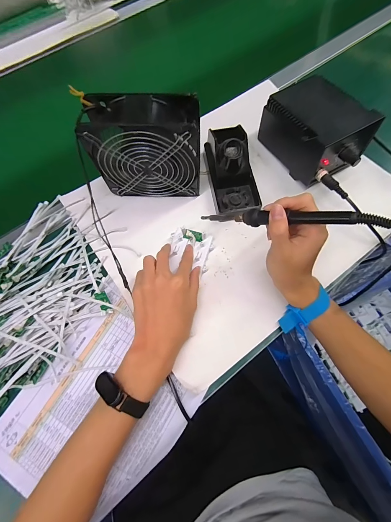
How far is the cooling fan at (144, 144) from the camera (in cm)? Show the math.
Edges: (74, 133), (199, 133)
True span ≈ 18.5 cm
Span in the image = 199 − 74 = 125 px
Focal length ≈ 250 px
Distance = focal length × true span ÷ span in the image = 250 × 18.5 ÷ 125 = 37.0 cm
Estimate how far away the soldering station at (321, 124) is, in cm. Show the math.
Edges: (266, 103), (360, 161)
True span ≈ 18.5 cm
Span in the image = √((360 − 266)² + (161 − 103)²) = 110 px
Distance = focal length × true span ÷ span in the image = 250 × 18.5 ÷ 110 = 42.0 cm
